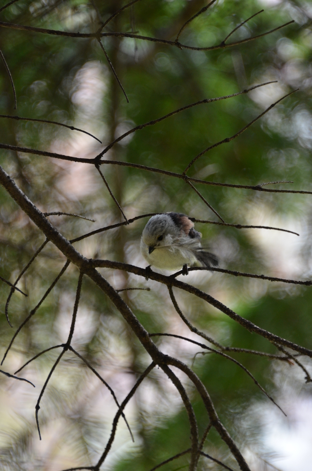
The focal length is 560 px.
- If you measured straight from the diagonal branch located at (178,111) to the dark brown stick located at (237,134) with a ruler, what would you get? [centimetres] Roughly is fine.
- 6 centimetres.
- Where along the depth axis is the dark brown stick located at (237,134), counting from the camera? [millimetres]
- 554 millimetres.
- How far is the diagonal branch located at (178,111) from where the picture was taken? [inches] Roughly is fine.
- 21 inches.
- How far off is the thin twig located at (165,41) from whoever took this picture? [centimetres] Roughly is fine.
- 53 centimetres.
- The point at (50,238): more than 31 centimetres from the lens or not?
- Yes.
